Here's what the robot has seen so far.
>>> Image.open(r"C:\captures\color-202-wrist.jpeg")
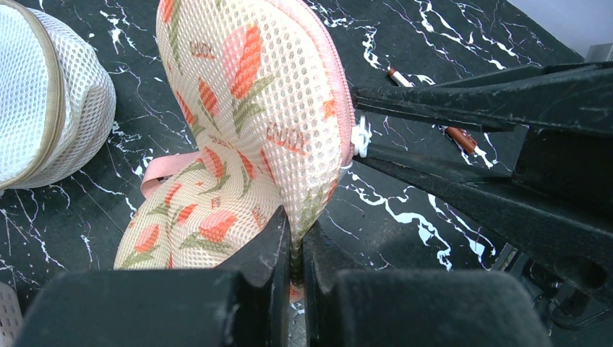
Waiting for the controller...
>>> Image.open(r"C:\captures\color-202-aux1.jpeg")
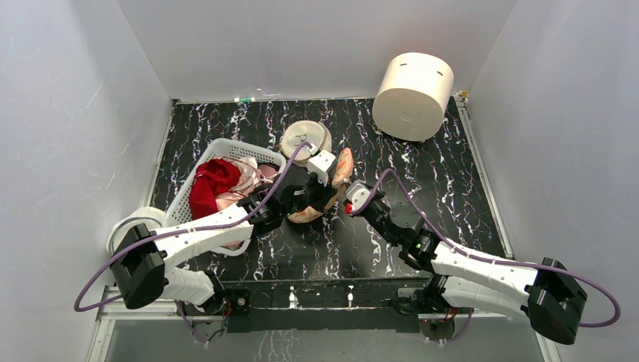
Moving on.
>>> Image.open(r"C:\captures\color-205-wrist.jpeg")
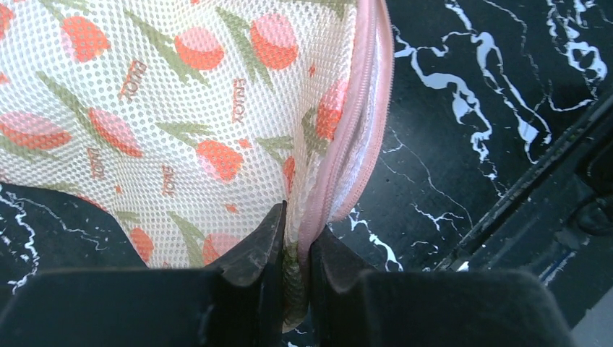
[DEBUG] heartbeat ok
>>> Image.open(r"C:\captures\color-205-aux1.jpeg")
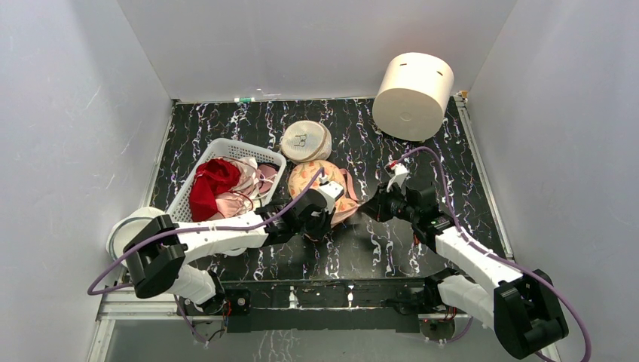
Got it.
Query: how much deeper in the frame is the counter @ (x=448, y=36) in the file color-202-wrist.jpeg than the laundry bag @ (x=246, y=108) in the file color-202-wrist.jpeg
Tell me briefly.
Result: About 30.8 centimetres.
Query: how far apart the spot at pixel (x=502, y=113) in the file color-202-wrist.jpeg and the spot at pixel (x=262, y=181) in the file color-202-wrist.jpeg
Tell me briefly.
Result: Somewhere around 9.5 centimetres.
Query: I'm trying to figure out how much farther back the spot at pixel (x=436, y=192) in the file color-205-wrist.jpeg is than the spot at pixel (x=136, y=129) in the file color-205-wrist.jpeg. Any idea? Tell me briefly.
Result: About 8.6 centimetres.
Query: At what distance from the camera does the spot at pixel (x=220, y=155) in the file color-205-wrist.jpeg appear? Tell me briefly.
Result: It's 15.2 centimetres away.
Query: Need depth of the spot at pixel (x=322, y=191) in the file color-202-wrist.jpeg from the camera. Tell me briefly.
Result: The spot at pixel (x=322, y=191) in the file color-202-wrist.jpeg sits about 10.5 centimetres away.
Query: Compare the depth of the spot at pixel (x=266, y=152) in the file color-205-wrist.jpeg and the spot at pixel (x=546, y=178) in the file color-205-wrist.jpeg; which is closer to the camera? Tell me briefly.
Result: Looks like the spot at pixel (x=266, y=152) in the file color-205-wrist.jpeg.
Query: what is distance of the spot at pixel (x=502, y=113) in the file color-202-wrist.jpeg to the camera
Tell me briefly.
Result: Roughly 8.6 centimetres from the viewpoint.
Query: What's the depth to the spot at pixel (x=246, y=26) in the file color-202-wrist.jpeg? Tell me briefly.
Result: Somewhere near 11.1 centimetres.
